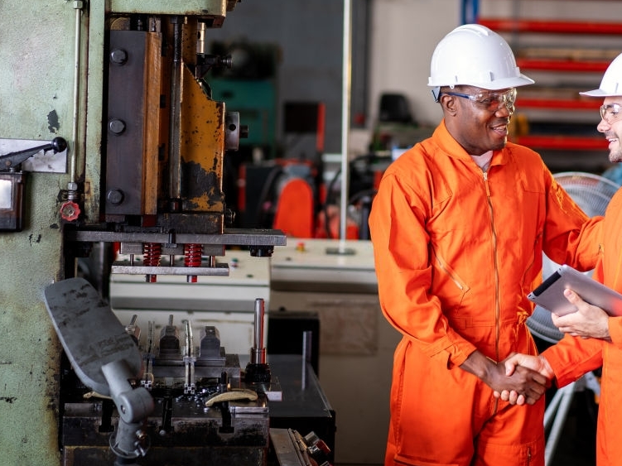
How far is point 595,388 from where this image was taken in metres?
3.17

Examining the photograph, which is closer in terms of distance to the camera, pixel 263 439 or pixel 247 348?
pixel 263 439

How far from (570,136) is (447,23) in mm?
1702

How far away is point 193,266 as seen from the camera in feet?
6.30

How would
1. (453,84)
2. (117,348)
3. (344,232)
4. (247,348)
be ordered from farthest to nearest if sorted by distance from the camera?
(344,232) > (247,348) > (453,84) > (117,348)

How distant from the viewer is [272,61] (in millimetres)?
8222

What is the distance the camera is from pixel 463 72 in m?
2.31

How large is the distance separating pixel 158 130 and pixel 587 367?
122 cm

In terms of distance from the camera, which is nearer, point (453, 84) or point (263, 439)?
point (263, 439)

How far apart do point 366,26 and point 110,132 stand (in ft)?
23.8

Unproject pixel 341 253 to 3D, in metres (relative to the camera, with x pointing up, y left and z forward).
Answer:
(-0.08, -0.12, 3.59)

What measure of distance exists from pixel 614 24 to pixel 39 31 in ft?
21.6

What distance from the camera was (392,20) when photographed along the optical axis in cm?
880

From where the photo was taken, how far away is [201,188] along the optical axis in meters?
1.84

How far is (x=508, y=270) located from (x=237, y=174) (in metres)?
5.46

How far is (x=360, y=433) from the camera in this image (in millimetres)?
3367

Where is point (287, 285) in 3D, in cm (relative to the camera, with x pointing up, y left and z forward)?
(-19, 8, 339)

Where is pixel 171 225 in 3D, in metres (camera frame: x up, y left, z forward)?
(0.01, 0.27, 1.84)

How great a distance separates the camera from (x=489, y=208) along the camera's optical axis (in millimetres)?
2257

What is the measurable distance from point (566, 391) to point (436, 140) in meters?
1.29

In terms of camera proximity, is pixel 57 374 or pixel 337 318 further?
pixel 337 318

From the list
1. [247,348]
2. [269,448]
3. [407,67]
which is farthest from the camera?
[407,67]

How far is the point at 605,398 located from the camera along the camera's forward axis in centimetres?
209
